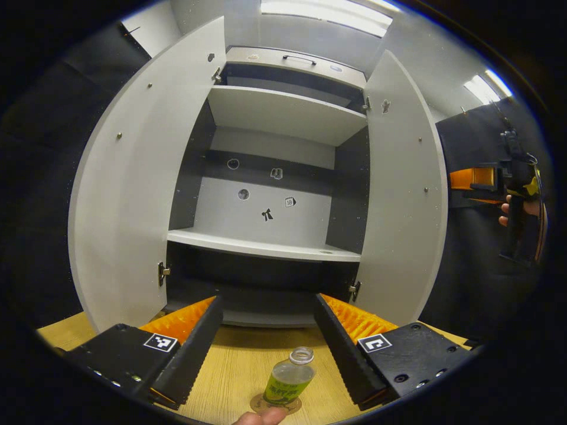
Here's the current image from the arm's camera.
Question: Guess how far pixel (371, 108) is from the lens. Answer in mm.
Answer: Around 453 millimetres.

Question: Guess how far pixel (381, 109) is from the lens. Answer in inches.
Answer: I'd say 16.0 inches.

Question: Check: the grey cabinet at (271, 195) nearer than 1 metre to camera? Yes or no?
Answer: yes

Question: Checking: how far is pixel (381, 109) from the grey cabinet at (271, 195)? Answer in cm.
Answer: They're about 49.7 centimetres apart.

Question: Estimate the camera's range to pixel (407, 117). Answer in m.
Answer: Maybe 0.307 metres.

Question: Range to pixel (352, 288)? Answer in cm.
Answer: Its depth is about 42.1 centimetres.

